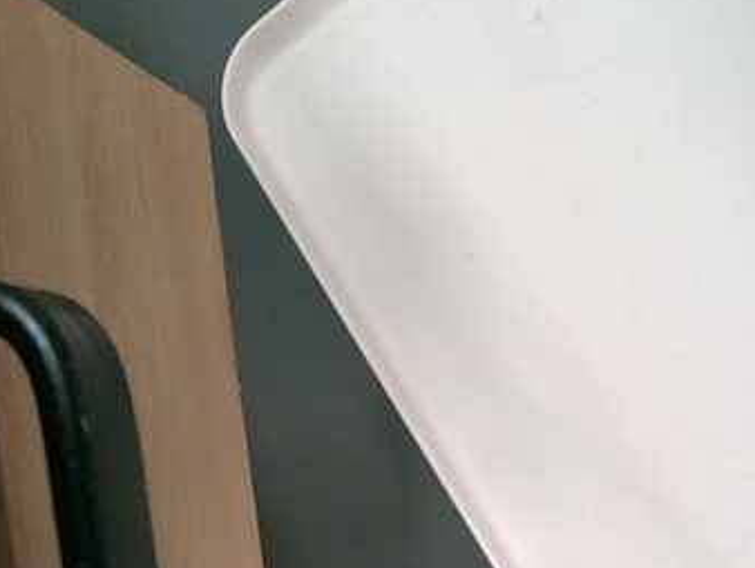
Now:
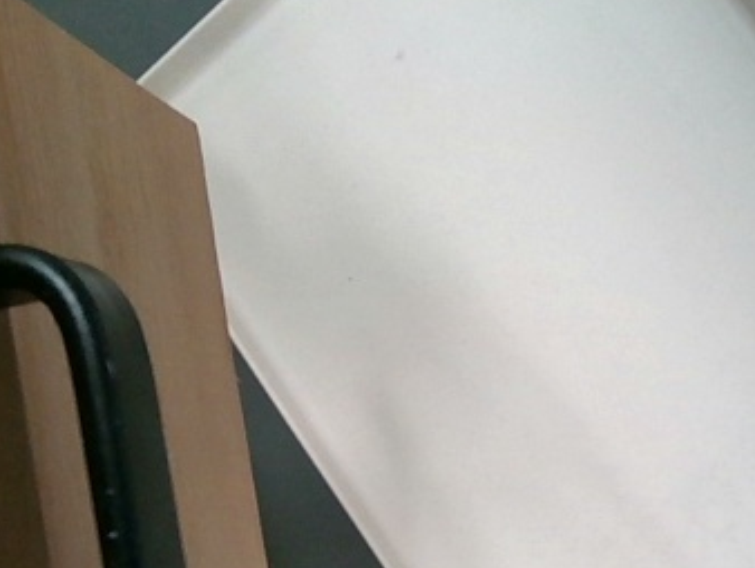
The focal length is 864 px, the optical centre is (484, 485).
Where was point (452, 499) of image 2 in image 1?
[568, 498]
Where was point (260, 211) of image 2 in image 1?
[375, 177]
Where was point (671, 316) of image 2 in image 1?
out of view
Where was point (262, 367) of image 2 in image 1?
[369, 346]
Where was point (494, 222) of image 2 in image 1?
[634, 203]
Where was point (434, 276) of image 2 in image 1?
[563, 258]
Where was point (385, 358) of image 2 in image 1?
[504, 344]
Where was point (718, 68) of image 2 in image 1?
out of view
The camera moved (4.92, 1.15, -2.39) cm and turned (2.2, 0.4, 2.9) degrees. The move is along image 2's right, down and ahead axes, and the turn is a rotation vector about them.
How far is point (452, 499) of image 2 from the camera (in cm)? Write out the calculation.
In image 1: (568, 498)
Lens distortion: small
Corrected for the turn = (568, 498) rotated by (-2.2, -0.4, -2.9) degrees = (563, 527)
Parallax in x = 563 - 452 = 111 px
Pixels from centre = 563 - 484 = 79 px
Depth = (focal length · move right - pixels from centre · move ahead) / parallax = (864 · 4.92 - 79 · (-2.39)) / 111 = (4250.88 - (-188.81)) / 111 = 4439.69 / 111 = 40.0 cm
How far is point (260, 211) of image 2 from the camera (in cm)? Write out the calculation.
In image 1: (375, 177)
Lens distortion: small
Corrected for the turn = (375, 177) rotated by (-2.2, -0.4, -2.9) degrees = (356, 220)
Parallax in x = 356 - 260 = 96 px
Pixels from centre = 356 - 484 = -128 px
Depth = (focal length · move right - pixels from centre · move ahead) / parallax = (864 · 4.92 - (-128) · (-2.39)) / 96 = (4250.88 - 305.92) / 96 = 3944.96 / 96 = 41.1 cm
